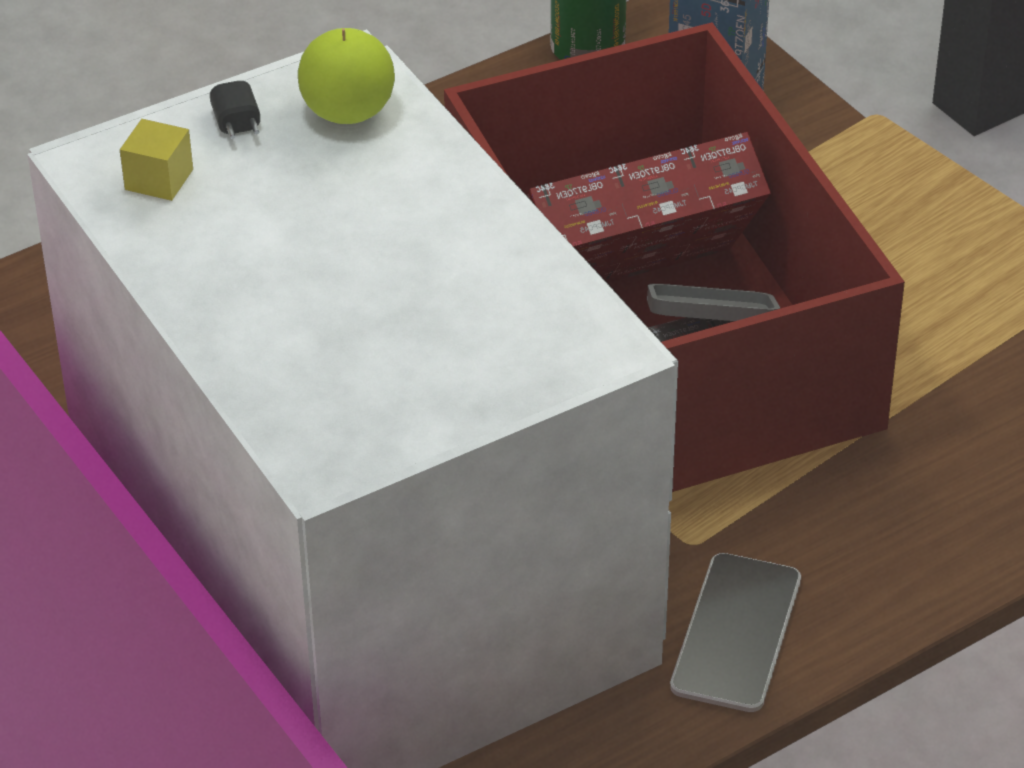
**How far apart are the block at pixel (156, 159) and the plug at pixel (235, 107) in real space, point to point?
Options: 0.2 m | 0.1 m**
0.1 m

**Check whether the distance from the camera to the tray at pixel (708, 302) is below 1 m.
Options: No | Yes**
No

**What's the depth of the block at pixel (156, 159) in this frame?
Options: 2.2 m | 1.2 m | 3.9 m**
2.2 m

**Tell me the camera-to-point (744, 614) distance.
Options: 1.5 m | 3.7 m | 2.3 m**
2.3 m

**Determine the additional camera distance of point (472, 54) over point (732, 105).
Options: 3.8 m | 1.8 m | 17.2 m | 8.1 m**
1.8 m

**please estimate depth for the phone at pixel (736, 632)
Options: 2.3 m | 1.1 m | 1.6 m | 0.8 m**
2.3 m

